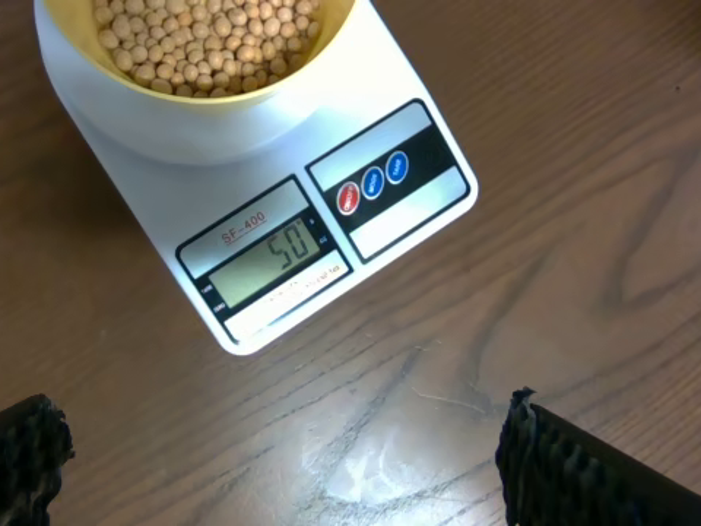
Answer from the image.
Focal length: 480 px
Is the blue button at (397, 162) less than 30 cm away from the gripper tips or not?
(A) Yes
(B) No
A
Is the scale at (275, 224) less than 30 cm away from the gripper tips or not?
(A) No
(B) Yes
B
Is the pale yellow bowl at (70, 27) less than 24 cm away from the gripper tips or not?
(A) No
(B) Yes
B
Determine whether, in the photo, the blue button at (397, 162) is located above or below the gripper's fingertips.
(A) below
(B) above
B
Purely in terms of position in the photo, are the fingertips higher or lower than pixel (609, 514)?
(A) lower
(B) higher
B
